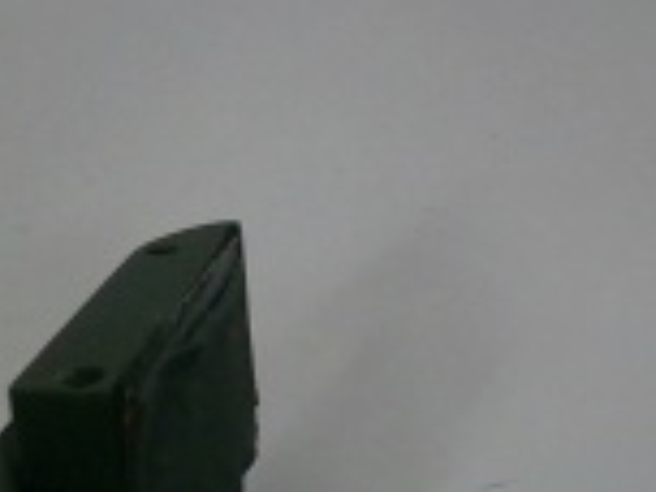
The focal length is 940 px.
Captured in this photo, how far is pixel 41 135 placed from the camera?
16.7cm

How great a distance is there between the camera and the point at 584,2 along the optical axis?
0.20 metres

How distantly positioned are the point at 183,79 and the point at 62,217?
34 mm

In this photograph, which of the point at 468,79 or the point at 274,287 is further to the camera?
the point at 468,79

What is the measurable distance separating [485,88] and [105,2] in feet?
0.24

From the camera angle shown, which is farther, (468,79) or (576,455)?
(468,79)

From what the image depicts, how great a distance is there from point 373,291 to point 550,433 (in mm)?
39

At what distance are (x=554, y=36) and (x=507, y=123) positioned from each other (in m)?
0.03

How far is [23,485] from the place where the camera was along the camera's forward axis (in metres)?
0.08

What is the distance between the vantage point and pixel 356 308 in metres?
0.16

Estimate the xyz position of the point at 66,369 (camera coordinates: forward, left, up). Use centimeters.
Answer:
(7.8, 2.0, -1.0)

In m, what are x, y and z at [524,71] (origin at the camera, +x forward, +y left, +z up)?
(0.190, -0.040, 0.036)

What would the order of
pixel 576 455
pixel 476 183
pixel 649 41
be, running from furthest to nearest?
pixel 649 41 → pixel 476 183 → pixel 576 455

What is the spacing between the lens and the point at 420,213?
6.73 inches

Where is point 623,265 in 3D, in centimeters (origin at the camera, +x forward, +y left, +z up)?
(17.2, -5.6, -0.4)

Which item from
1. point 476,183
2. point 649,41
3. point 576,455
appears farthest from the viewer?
point 649,41

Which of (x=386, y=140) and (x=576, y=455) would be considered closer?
(x=576, y=455)

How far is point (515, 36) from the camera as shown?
0.635ft

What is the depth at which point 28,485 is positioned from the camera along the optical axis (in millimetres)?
77

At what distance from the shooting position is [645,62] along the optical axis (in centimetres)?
19.6

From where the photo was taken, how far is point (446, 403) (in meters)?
0.15

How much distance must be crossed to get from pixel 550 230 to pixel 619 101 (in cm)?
3.7
